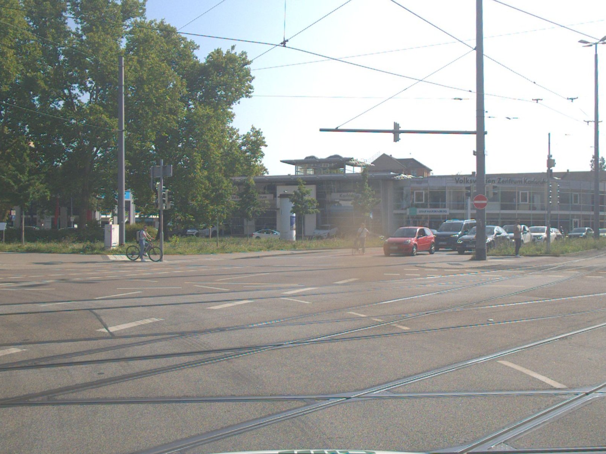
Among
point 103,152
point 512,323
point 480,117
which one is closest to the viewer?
point 512,323

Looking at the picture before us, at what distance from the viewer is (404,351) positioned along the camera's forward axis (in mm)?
7345

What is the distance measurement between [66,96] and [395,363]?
152ft

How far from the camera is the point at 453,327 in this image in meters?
9.03

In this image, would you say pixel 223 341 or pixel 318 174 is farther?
pixel 318 174

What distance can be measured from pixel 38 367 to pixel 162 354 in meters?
1.34

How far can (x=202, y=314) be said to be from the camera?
10.2 m

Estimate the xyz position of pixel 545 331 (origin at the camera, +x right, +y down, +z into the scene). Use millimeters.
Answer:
(3459, 1426, 8769)

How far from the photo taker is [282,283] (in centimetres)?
1560

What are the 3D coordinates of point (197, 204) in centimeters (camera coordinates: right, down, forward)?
(-967, -200, 5578)

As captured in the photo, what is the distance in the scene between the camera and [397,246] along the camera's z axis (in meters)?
31.4

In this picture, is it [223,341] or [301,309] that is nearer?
[223,341]

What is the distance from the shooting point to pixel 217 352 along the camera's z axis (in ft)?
23.8

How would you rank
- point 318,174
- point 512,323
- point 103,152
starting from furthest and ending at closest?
point 318,174 > point 103,152 > point 512,323

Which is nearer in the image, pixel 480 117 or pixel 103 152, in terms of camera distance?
pixel 480 117

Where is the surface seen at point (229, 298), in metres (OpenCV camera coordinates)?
(-1.52, 1.41, 12.59)

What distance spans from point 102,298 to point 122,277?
484 centimetres

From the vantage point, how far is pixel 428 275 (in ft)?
60.0

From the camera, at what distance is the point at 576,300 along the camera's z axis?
40.4 ft

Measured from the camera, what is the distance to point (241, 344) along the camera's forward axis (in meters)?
7.78

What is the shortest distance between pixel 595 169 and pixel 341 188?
3644 centimetres

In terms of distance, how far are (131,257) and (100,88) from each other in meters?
24.8

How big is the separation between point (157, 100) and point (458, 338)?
45304 mm
